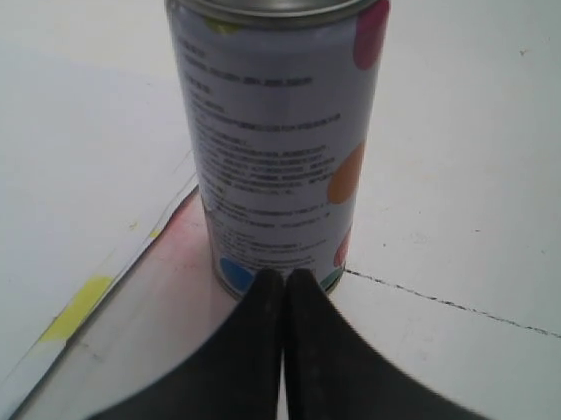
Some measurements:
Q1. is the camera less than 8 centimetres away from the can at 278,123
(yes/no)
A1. No

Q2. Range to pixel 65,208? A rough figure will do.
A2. 24 centimetres

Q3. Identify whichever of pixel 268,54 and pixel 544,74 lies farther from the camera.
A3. Pixel 544,74

